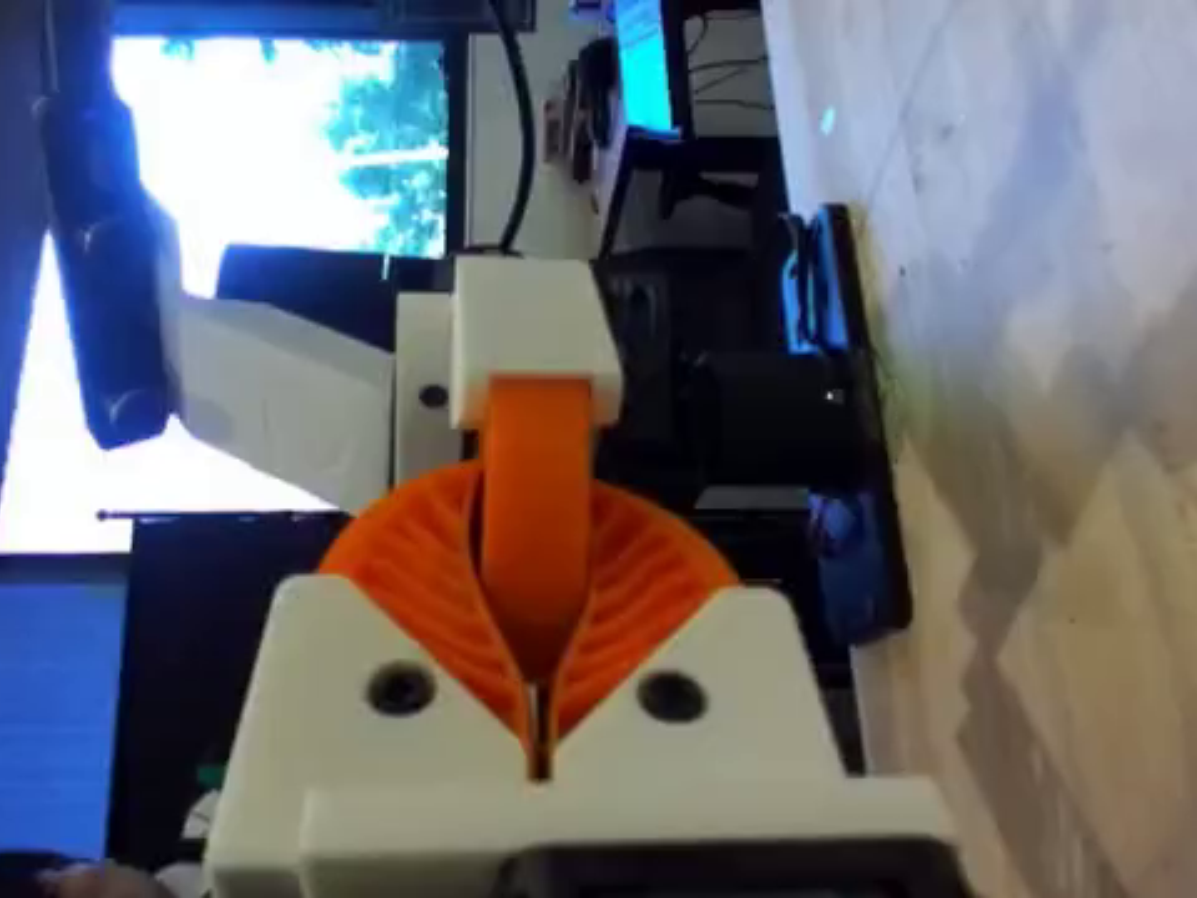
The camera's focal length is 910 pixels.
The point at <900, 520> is 0.0 centimetres above the table.
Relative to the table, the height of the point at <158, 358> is 27.3 centimetres.
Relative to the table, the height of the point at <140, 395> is 27.8 centimetres.
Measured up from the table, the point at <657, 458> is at 9.4 centimetres.
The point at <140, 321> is 27.7 centimetres above the table.
